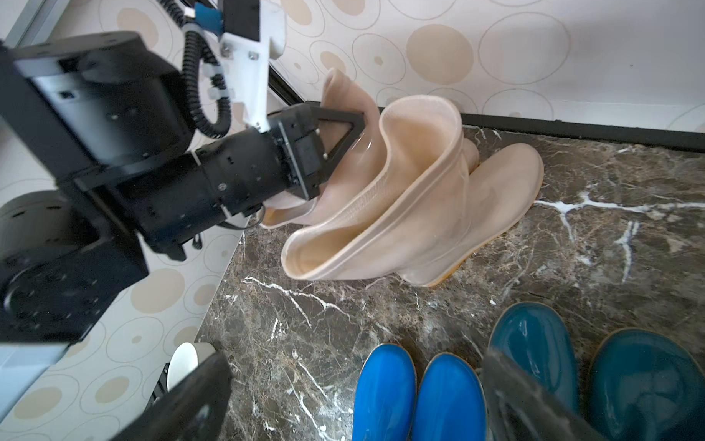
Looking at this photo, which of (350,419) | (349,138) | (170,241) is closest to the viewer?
(170,241)

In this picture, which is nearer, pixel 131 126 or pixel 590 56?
pixel 131 126

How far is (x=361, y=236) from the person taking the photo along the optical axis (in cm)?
17.0

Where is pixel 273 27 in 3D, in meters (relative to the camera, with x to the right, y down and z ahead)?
(-0.060, -0.137, 0.195)

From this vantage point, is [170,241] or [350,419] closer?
[170,241]

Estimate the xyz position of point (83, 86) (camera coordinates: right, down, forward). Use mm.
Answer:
(-132, -61, 127)

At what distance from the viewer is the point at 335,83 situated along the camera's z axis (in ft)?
0.78

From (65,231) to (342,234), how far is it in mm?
163

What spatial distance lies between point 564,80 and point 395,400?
1.483 feet

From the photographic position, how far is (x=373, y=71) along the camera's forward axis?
488 mm

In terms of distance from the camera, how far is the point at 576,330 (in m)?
0.30

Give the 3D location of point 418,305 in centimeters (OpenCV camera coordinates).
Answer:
(10.3, 12.3, 39.9)

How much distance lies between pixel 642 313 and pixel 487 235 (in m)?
0.17

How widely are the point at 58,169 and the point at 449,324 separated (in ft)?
1.35

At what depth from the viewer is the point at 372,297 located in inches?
17.34

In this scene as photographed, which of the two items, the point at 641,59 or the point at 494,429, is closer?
the point at 494,429

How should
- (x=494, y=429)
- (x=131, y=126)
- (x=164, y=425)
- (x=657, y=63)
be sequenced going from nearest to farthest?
(x=164, y=425) < (x=494, y=429) < (x=131, y=126) < (x=657, y=63)

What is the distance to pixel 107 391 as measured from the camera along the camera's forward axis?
585 mm

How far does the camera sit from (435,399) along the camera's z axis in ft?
1.05

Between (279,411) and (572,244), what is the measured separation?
525 mm

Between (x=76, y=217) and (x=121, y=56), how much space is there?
0.314 feet

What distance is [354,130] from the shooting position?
0.829ft

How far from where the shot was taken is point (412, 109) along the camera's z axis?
0.586ft
